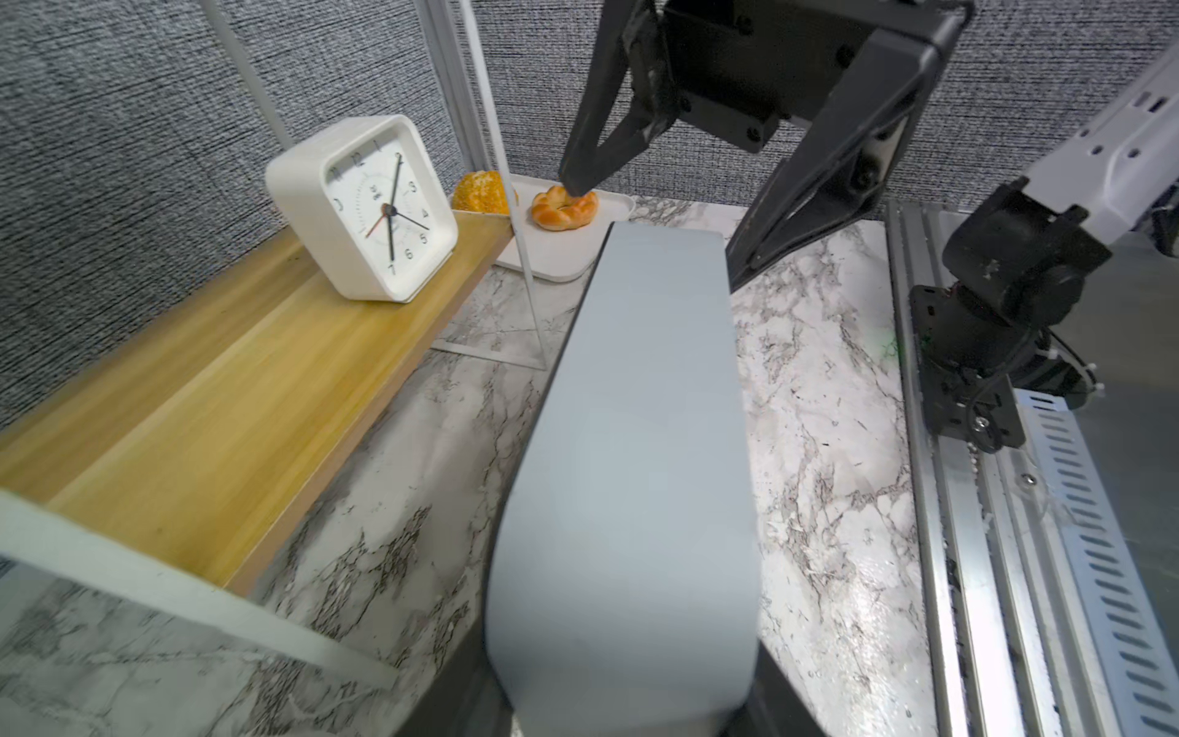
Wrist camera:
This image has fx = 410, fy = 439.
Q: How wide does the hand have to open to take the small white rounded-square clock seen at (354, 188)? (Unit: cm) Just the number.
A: 9.3
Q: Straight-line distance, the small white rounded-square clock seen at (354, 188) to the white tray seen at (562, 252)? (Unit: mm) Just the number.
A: 358
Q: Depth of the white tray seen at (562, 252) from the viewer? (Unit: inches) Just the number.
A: 22.6
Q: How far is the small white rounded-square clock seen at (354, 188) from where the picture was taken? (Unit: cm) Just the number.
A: 23.2
